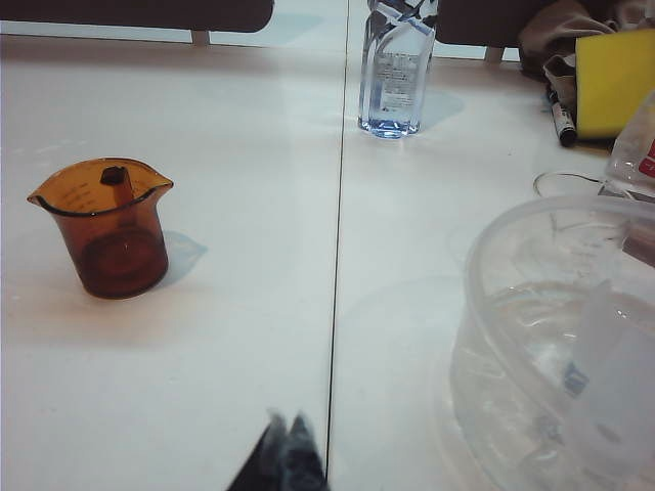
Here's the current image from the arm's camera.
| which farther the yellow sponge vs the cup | yellow sponge |
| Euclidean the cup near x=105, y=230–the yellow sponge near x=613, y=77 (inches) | 17.2 |
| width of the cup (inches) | 2.6 |
